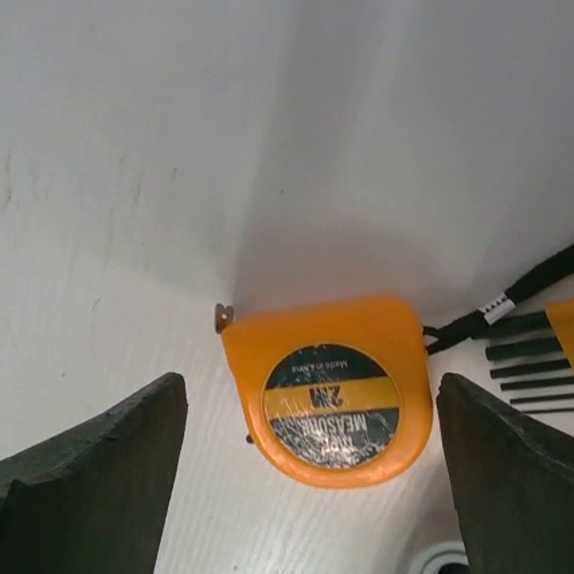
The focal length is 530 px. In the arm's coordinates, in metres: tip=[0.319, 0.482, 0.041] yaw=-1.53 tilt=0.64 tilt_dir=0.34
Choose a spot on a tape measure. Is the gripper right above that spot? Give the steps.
Tape measure: at (332, 379)
Going straight down, the gripper lands at: (314, 375)
Gap right in the picture ≈ 0.005 m
Gap up in the picture ≈ -0.001 m
Picture right, in the arm's axes = (cos(yaw), sin(yaw)) = (cos(-1.53), sin(-1.53)) = (0.041, -0.999)
Picture up, in the arm's axes = (-sin(yaw), cos(yaw)) = (0.999, 0.041)
Move = gap right × picture right + gap up × picture up = 0.005 × (0.041, -0.999) + (-0.001) × (0.999, 0.041) = (-0.001, -0.005) m
New position = tip + move = (0.319, 0.482) + (-0.001, -0.005) = (0.318, 0.477) m
Length of the move = √((-0.001)² + (-0.005)²) = 0.005 m
Lined up (within 0.02 m)? 0.005 < 0.02, so yes
